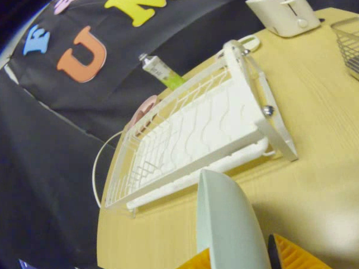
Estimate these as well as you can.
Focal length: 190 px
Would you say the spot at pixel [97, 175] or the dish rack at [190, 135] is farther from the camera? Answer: spot at pixel [97, 175]
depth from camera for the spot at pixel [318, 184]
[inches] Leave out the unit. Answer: 5.5
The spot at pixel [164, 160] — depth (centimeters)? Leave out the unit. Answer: 40.6
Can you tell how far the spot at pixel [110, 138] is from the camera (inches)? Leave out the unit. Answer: 47.2
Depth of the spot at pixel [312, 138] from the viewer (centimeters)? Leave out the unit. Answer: 17.9
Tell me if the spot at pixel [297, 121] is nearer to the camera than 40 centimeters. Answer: Yes
